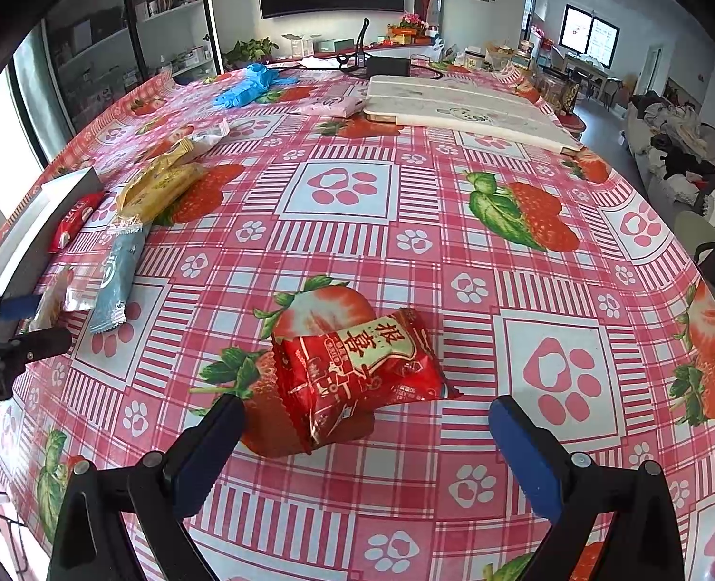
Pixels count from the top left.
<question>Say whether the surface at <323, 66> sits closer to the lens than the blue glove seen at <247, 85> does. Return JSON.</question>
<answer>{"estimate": false}</answer>
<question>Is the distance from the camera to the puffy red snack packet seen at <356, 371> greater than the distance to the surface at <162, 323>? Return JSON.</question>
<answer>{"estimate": false}</answer>
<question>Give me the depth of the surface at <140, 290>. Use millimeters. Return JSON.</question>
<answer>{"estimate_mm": 148}</answer>
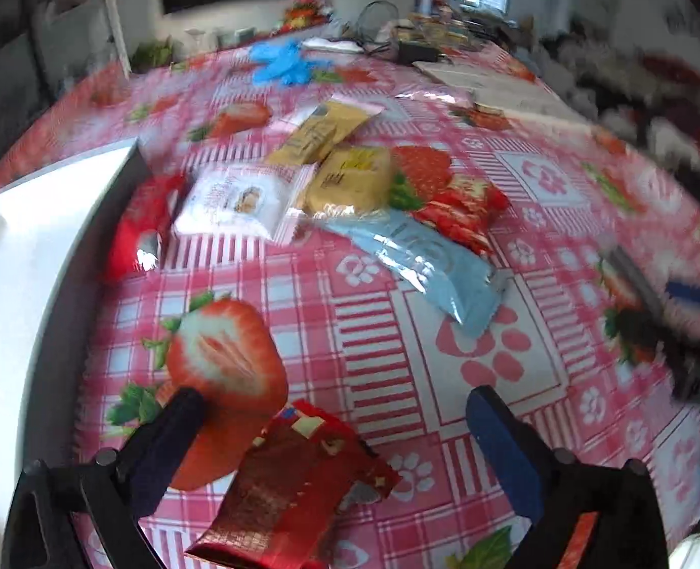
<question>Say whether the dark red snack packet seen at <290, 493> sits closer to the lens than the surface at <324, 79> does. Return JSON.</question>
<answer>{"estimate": true}</answer>
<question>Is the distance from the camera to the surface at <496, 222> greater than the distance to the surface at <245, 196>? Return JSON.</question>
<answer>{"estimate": true}</answer>
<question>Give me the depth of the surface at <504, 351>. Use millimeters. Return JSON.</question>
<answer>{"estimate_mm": 124}</answer>
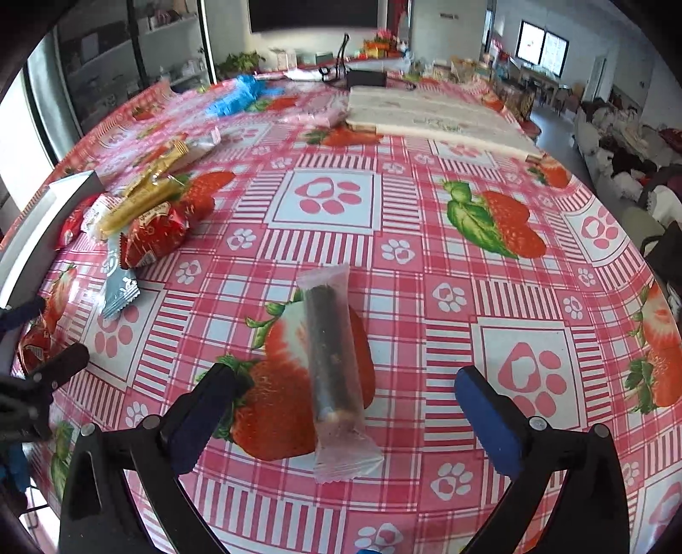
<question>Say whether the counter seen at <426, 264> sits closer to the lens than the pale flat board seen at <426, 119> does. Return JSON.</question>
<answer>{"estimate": true}</answer>
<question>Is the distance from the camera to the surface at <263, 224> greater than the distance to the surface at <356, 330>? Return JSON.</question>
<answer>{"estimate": true}</answer>
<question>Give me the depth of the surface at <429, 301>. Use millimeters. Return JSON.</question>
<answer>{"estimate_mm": 133}</answer>
